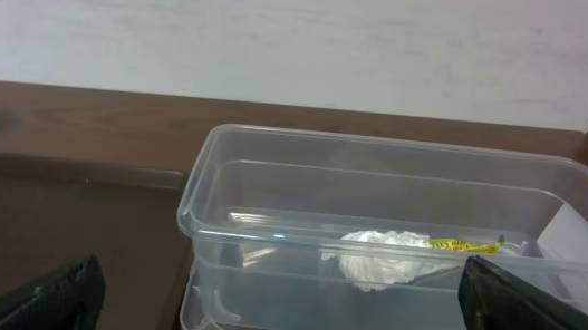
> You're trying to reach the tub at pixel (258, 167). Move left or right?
left
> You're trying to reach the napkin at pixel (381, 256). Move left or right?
right
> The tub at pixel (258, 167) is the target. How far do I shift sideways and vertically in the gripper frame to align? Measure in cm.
left: 1.8cm, then down: 7.4cm
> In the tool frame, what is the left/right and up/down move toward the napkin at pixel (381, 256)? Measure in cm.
right: 5.7cm, then down: 6.4cm
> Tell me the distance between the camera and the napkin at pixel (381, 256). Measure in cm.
20.1cm
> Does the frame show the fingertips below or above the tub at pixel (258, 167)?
below
